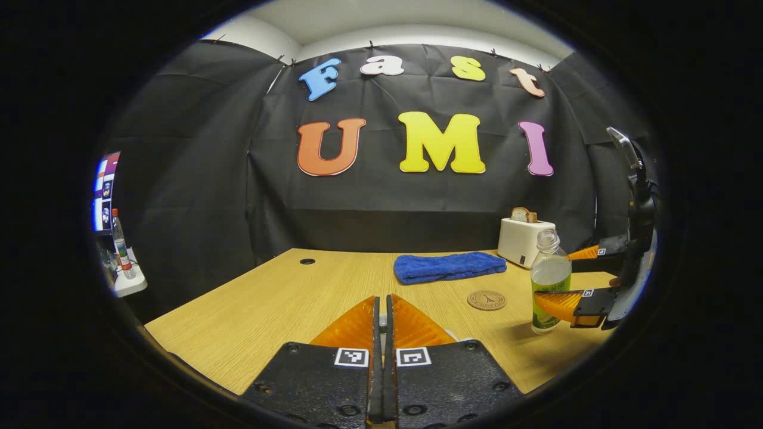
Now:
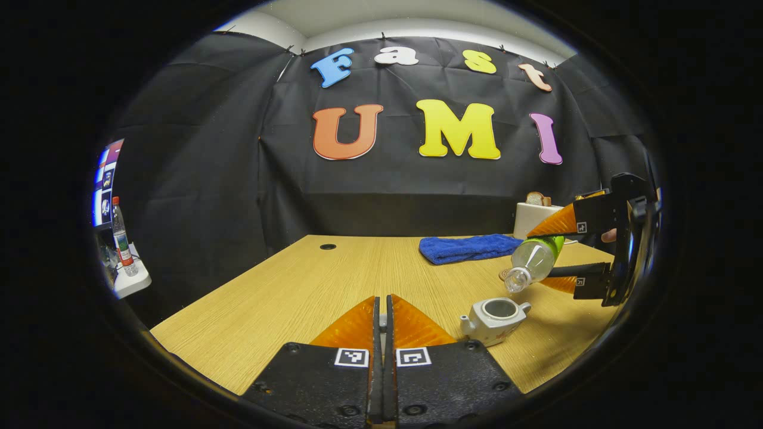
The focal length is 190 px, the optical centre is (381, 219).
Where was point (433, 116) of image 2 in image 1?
[414, 129]
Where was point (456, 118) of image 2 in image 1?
[439, 131]
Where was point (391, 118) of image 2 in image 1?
[373, 132]
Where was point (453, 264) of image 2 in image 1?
[423, 284]
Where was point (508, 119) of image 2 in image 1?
[495, 129]
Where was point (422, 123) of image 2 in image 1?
[404, 136]
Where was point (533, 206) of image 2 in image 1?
[517, 223]
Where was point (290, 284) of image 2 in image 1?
[264, 298]
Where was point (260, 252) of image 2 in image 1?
[248, 262]
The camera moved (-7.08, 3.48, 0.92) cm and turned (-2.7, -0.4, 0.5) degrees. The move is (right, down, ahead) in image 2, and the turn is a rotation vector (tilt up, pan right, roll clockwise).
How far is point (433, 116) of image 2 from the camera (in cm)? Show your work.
Match in image 1: (414, 129)
Lens distortion: too large to triangulate
Depth: about 64.1 cm
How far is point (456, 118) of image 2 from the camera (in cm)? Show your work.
Match in image 1: (439, 131)
Lens distortion: too large to triangulate
Depth: about 63.0 cm
